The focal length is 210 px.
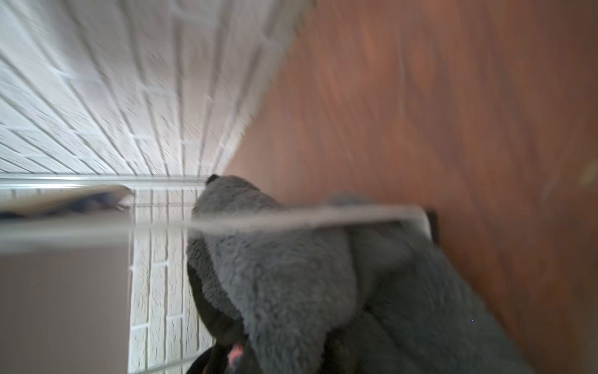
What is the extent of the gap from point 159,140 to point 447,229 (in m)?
0.54

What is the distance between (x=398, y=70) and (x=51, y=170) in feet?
2.76

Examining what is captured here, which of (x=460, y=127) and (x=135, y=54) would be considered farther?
(x=135, y=54)

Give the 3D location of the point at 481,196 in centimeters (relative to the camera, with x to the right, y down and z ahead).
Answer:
(6.3, 0.4, 7.0)

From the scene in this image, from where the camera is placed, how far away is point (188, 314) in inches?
28.18

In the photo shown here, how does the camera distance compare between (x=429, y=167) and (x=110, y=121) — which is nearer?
(x=429, y=167)

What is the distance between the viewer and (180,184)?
2.372ft

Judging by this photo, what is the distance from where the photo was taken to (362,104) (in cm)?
11.8

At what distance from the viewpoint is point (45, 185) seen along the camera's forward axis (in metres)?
0.59

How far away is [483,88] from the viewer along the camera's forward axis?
69 millimetres

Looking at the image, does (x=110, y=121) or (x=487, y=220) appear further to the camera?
(x=110, y=121)

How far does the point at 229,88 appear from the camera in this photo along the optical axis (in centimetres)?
33.6

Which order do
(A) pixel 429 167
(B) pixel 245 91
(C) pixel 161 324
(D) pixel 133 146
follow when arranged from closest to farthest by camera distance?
(A) pixel 429 167 → (B) pixel 245 91 → (D) pixel 133 146 → (C) pixel 161 324

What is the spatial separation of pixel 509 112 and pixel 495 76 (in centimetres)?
1.2

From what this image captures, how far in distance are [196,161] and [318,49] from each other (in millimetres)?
552

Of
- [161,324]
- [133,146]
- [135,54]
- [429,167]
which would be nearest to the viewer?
[429,167]

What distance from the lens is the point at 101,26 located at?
0.21m

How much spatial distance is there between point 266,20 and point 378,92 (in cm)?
18.7

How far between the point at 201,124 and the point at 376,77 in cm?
40.1

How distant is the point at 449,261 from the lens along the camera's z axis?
0.259 feet

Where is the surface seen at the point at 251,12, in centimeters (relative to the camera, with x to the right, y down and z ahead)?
(-4.0, -16.7, 21.9)

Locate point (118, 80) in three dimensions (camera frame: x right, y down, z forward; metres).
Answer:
(-0.237, -0.133, 0.288)

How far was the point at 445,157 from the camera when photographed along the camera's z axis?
0.08m
